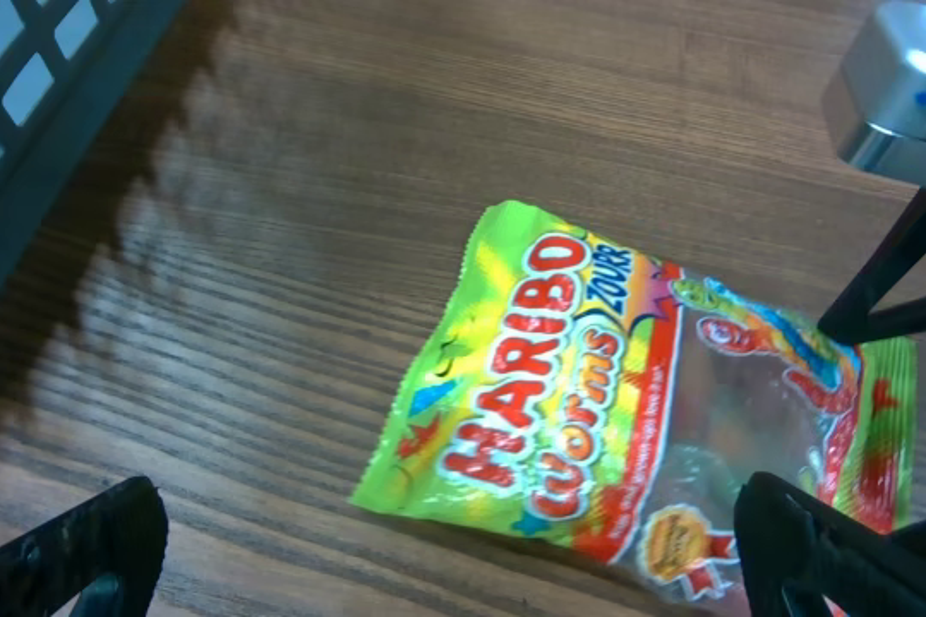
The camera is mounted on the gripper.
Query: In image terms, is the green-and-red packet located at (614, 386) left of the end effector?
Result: no
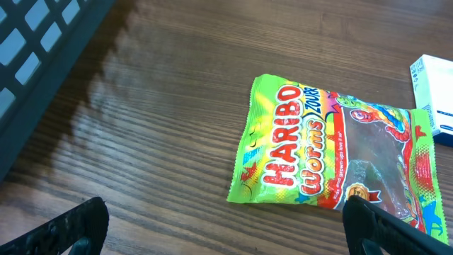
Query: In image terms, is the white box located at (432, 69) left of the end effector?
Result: no
